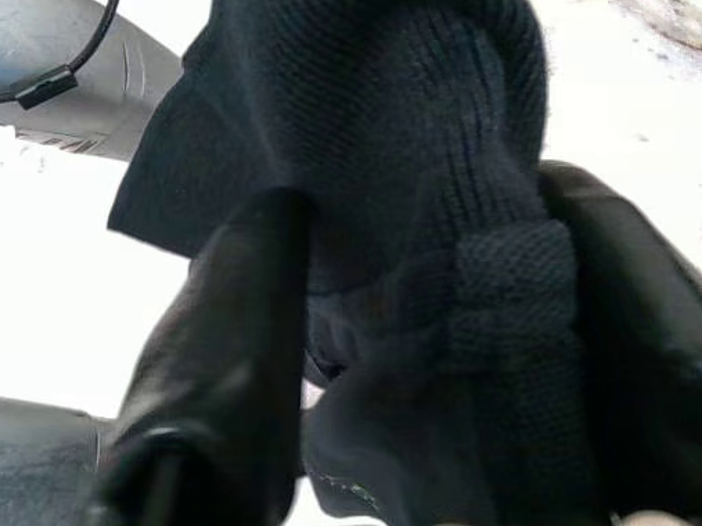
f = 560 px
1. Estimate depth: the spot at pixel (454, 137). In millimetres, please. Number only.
62
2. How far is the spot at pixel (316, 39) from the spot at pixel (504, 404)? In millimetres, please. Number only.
47
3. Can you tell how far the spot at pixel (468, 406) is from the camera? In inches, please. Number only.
2.5
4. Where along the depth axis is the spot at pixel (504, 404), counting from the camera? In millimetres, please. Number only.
61
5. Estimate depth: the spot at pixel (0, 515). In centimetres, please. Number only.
21.8
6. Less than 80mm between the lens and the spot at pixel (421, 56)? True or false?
true
